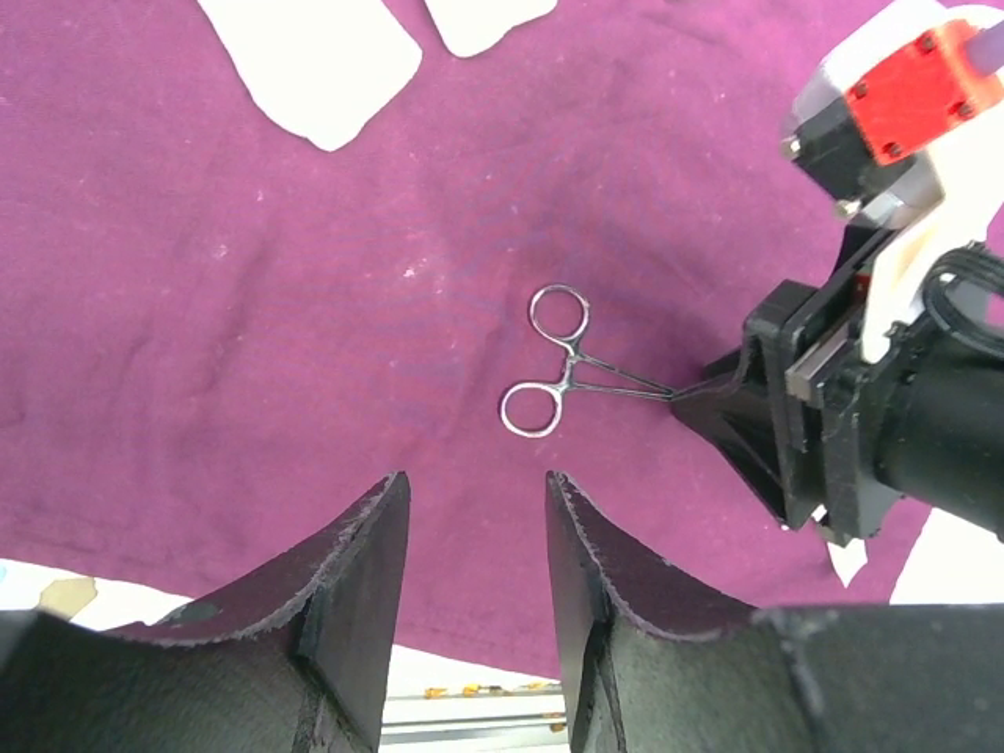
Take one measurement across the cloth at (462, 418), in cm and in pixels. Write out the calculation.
Real size ≈ 24.5 cm
Endpoints: (462, 60), (462, 658)
Size in pixels = 658 - 60 = 598 px
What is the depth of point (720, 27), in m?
0.267
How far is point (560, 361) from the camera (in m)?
0.264
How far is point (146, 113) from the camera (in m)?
0.194
